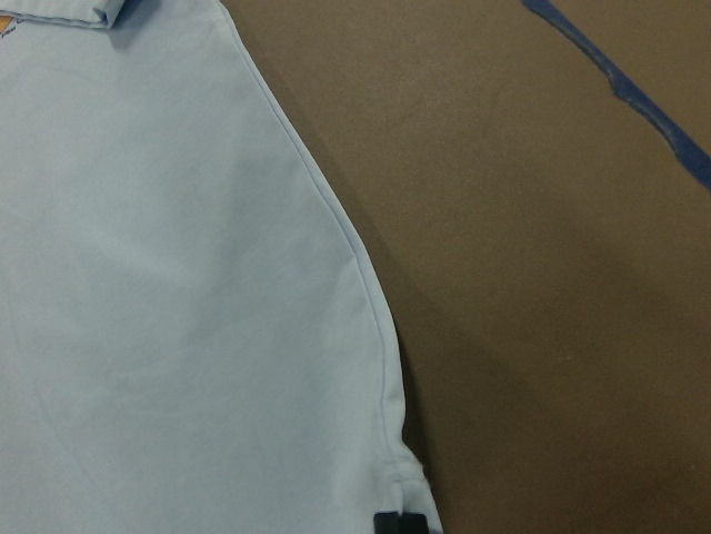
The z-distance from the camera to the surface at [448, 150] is 0.245 m.
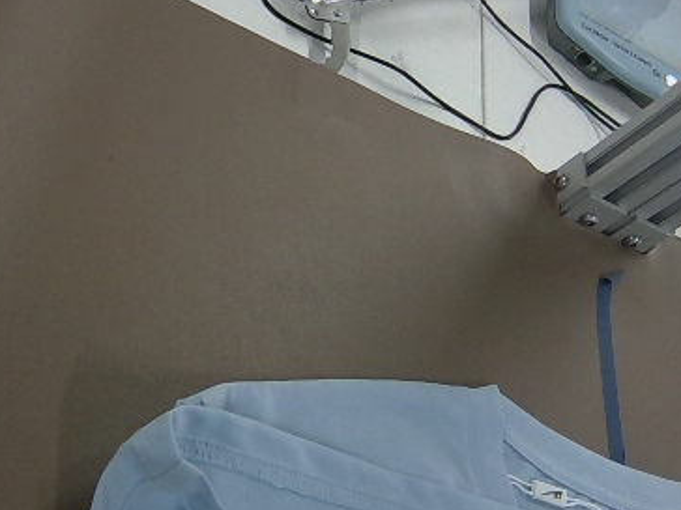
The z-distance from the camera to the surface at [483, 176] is 0.489 m.
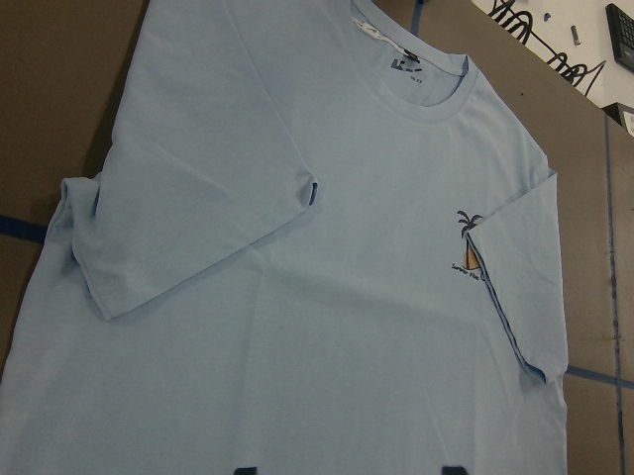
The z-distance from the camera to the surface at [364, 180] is 0.397 m.
